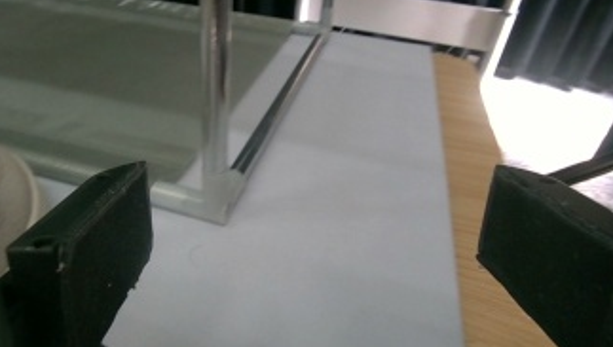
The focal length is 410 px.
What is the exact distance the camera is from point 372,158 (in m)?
0.234

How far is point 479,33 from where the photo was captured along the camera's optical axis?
111.5 cm

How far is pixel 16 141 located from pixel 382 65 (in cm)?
27.1

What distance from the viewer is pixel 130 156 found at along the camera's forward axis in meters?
0.205

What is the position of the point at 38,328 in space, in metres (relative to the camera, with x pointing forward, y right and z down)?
(0.058, -0.039, 0.023)

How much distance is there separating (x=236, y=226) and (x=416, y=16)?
1.119m

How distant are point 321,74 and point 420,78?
80 millimetres

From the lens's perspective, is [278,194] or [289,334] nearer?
[289,334]

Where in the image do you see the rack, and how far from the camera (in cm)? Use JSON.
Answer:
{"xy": [215, 61], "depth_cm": 13.4}

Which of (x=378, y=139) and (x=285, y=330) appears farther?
(x=378, y=139)

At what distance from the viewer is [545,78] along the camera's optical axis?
6.090 ft

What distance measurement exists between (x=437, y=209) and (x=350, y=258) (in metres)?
0.059

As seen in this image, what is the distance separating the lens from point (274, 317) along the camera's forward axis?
14.5 centimetres

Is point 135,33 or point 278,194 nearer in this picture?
point 278,194

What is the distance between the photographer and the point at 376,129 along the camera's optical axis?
261mm

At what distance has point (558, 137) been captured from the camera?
1593 millimetres

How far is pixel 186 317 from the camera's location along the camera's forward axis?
140 mm

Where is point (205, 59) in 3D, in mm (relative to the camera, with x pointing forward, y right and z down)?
(135, -34, -38)
